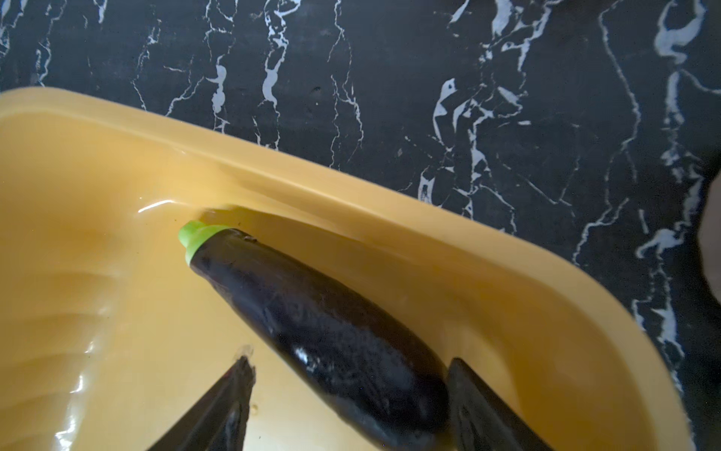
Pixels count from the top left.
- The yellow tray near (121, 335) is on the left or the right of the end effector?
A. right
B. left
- B.
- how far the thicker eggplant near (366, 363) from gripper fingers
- 17 millimeters
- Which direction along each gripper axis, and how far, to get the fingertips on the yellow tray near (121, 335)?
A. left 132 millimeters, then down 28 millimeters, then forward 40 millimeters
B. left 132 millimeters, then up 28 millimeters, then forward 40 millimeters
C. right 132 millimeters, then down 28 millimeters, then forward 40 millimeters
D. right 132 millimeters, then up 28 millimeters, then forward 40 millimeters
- A.
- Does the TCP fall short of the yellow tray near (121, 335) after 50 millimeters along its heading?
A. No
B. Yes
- A.
